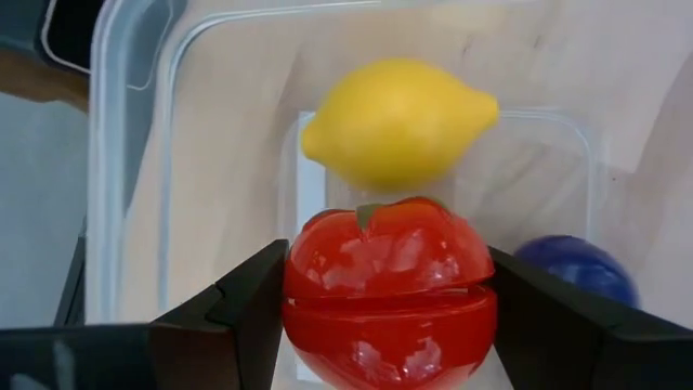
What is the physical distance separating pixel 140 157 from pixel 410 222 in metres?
0.139

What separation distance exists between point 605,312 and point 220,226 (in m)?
0.140

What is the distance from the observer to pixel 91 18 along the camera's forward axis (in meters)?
0.121

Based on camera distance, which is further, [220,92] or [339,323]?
[220,92]

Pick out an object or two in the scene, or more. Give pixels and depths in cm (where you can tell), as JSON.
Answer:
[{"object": "yellow lemon", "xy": [400, 121], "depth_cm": 9.2}, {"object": "clear tupperware", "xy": [131, 163]}, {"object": "red tomato", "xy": [390, 255], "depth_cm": 7.8}]

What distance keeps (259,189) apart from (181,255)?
0.049 meters

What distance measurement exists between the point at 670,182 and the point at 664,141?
1.5 centimetres

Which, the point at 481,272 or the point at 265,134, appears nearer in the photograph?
the point at 481,272

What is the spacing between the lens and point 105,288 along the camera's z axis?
16.9 centimetres

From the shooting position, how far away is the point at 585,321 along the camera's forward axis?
0.063m

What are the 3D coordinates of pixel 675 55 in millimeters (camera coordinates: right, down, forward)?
(117, -50, 123)

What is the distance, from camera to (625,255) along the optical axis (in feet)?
0.418

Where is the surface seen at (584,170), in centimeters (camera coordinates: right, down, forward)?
(9.0, -1.0, 12.9)

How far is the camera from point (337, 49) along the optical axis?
0.146m

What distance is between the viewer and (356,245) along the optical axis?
0.262ft

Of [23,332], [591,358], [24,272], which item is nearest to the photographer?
[23,332]

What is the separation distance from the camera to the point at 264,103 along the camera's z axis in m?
0.152

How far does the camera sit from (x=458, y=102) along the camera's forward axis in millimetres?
90
